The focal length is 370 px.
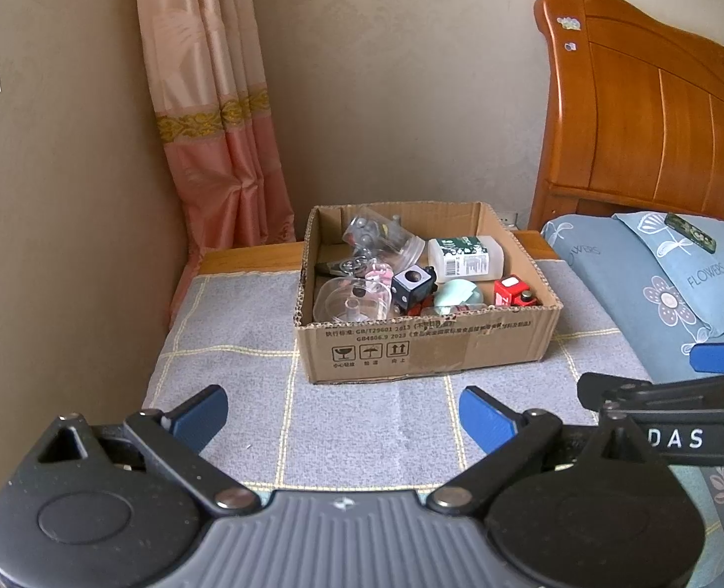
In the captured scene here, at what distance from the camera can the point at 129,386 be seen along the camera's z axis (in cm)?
56.8

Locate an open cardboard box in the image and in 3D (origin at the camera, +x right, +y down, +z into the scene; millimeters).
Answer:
(428, 346), at (59, 47, 325)

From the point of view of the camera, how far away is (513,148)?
939 mm

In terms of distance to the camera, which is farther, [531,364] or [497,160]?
[497,160]

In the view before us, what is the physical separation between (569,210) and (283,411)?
860 mm

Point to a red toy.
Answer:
[512,291]

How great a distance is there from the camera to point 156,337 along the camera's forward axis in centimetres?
67.0

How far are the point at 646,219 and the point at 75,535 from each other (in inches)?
40.89

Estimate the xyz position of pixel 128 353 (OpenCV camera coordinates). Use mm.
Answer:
(-424, 107, 573)

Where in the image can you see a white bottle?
[465, 259]

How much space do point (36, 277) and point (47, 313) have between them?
0.178 feet

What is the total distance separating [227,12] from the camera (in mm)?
515

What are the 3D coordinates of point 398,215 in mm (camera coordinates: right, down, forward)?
(49, -104, 485)

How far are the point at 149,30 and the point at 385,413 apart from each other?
719 mm

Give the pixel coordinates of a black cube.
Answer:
[413,284]

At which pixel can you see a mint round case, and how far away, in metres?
[457, 294], 0.393 metres

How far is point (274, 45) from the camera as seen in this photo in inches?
30.66

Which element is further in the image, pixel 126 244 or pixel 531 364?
pixel 126 244

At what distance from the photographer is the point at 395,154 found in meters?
0.97

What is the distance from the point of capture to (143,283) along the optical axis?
627mm

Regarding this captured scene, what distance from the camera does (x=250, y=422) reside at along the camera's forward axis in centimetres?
31.2

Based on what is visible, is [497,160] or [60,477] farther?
[497,160]

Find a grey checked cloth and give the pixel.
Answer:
(348,435)
